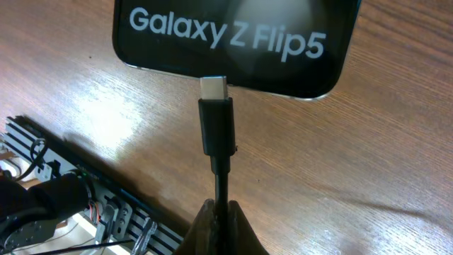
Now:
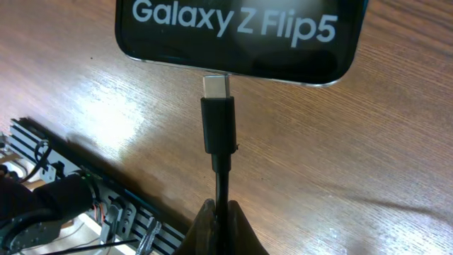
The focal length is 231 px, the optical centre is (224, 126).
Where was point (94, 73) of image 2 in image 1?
[93, 72]
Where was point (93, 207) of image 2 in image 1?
[89, 207]
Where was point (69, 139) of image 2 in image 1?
[66, 138]
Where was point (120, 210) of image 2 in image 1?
[116, 209]
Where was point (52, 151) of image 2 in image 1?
[48, 149]
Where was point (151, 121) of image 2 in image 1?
[149, 121]
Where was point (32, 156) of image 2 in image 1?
[28, 154]
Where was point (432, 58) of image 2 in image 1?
[426, 64]
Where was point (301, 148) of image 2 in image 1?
[297, 150]
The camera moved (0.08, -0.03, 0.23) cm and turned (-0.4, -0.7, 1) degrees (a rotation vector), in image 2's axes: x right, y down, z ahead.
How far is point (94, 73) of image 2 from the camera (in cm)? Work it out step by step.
In image 1: (93, 72)
Lens distortion: small
Corrected for the turn = (93, 72) rotated by (0.4, 0.7, -1) degrees = (96, 73)
Disparity in x = 96 - 94 = 2 px, too small to triangulate
Estimated depth ≈ 35.6 cm
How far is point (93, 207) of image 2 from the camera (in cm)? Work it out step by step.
In image 1: (89, 207)
Lens distortion: small
Corrected for the turn = (89, 207) rotated by (0.4, 0.7, -1) degrees = (94, 207)
Disparity in x = 94 - 93 = 1 px, too small to triangulate
Estimated depth ≈ 35.6 cm
